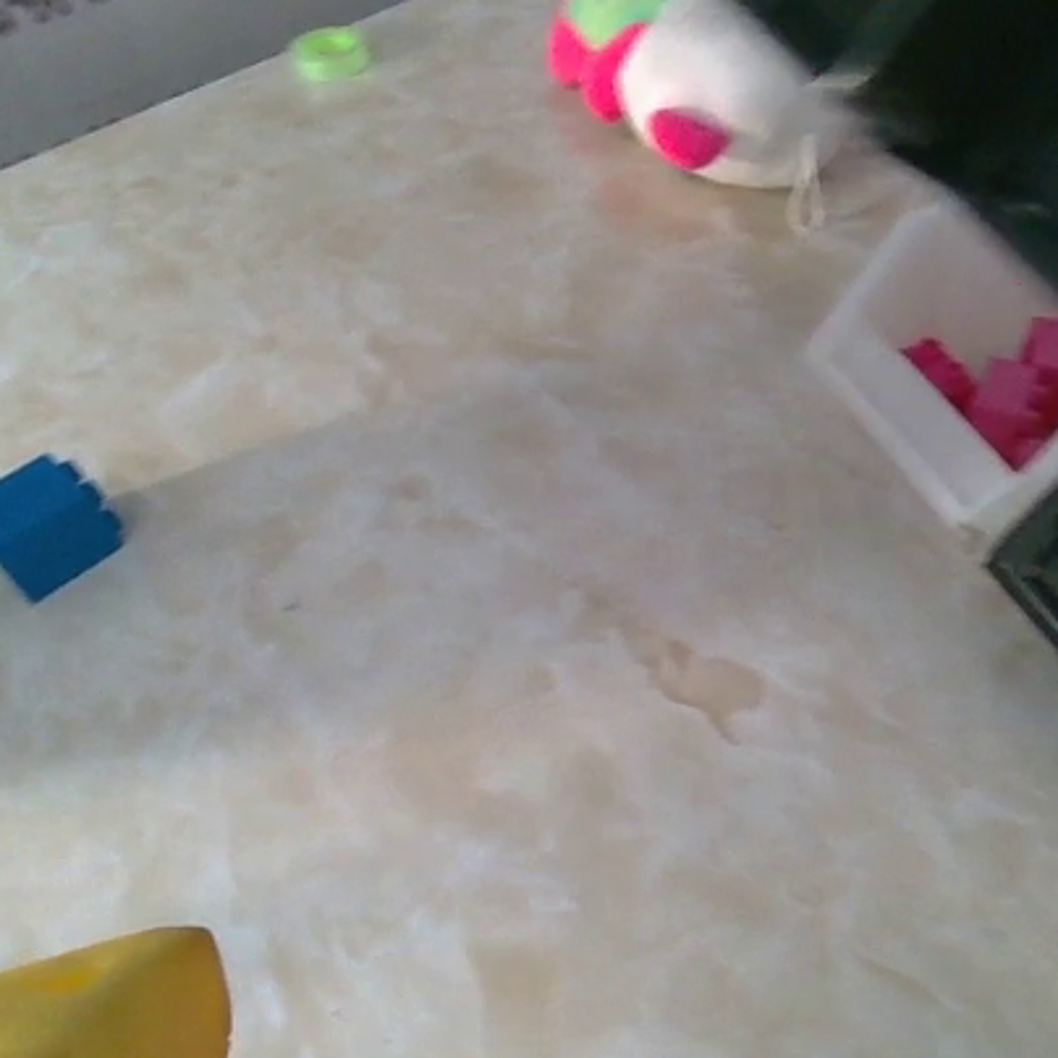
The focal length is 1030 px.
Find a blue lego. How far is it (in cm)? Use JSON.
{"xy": [43, 519], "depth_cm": 36.5}
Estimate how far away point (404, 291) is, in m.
0.493
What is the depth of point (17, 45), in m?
0.605
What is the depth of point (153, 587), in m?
0.386
